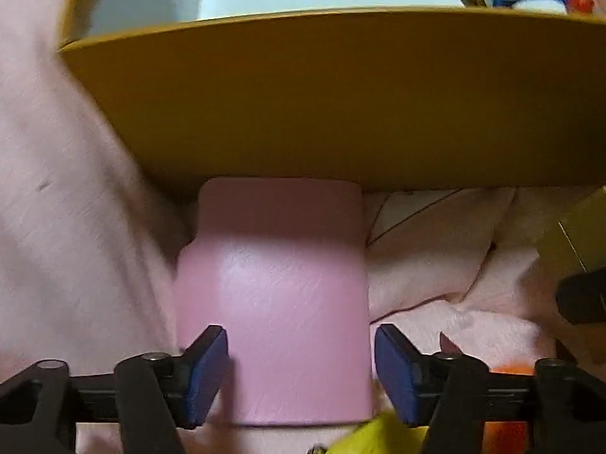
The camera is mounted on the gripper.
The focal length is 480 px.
I need the width of the pink card holder at (x=271, y=267). Report lengths in inches.

Best guess: 3.1 inches.

